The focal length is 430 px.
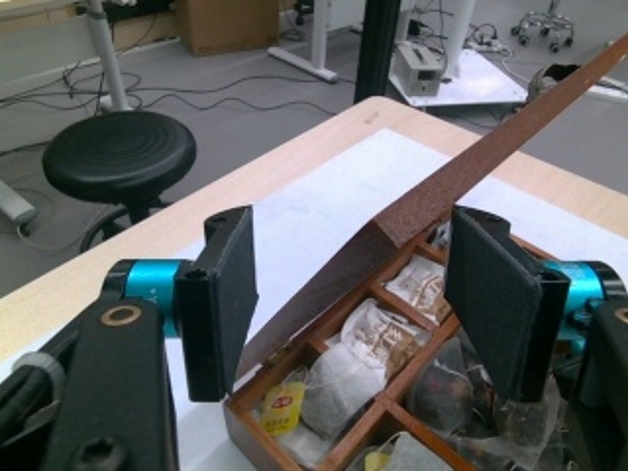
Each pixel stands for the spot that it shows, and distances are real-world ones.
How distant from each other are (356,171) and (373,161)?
0.107 ft

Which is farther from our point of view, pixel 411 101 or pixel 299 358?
pixel 411 101

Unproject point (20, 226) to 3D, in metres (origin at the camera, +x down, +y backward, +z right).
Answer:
(-0.028, -1.319, -0.914)

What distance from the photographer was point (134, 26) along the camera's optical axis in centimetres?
228.0

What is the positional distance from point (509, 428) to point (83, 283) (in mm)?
351

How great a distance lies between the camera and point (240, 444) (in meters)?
0.26

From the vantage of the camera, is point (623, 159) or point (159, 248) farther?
point (623, 159)

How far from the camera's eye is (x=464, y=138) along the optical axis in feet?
1.98

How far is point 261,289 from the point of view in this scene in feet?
1.20

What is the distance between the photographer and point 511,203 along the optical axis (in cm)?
46.9

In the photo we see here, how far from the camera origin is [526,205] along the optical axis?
469 millimetres

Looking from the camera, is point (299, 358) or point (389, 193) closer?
point (299, 358)

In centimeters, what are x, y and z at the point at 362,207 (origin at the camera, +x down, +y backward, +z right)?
(-3.0, -45.2, 5.1)

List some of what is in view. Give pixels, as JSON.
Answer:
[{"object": "lid", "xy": [509, 138]}]

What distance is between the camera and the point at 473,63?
2245mm

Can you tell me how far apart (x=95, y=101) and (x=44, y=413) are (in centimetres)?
220.3

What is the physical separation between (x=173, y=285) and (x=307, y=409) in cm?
18.9

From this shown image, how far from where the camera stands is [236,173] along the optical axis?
1.683 ft
